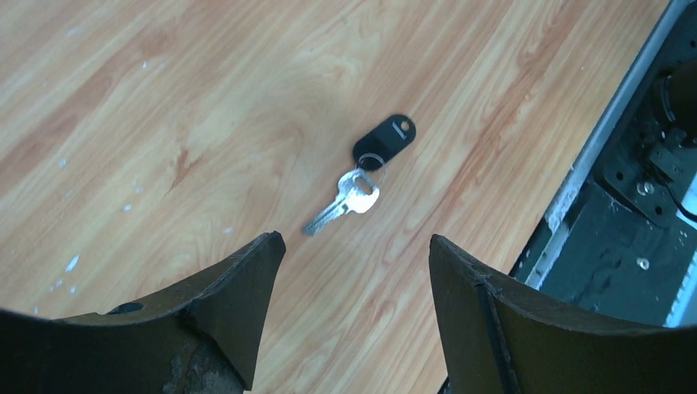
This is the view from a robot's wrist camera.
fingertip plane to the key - 57mm.
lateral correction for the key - Right: 1mm.
